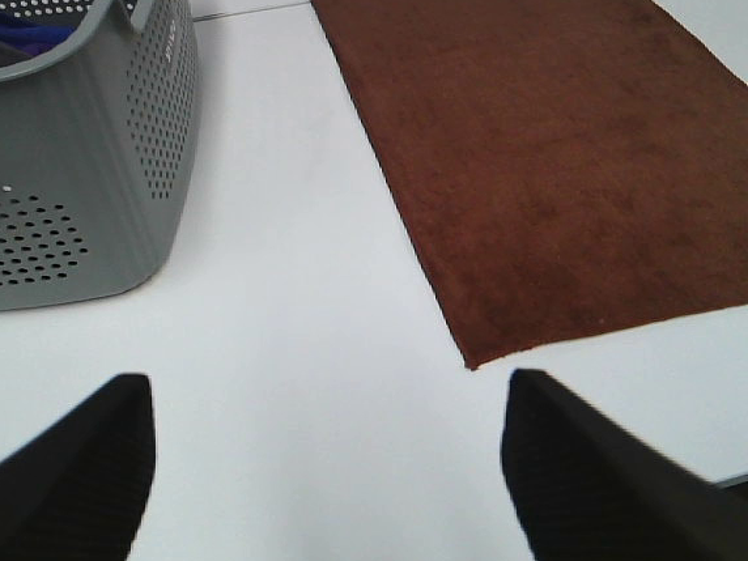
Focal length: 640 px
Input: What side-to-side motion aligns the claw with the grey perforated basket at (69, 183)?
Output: 14.1cm to the left, roughly.
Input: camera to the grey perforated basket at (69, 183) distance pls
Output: It's about 36.5cm away.
